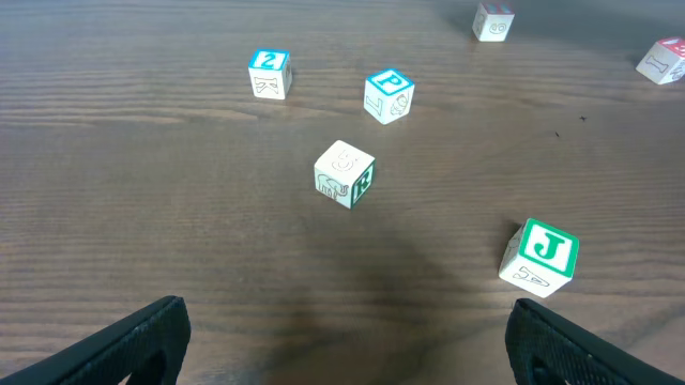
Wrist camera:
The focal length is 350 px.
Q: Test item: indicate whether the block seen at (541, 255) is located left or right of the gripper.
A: Right.
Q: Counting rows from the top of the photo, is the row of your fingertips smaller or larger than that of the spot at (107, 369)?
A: Smaller.
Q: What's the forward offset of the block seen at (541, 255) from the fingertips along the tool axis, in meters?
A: 0.088 m.
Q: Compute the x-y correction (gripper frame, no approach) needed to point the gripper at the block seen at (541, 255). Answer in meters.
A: Right: 0.110 m; down: 0.044 m.
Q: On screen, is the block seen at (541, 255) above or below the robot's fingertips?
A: Above.
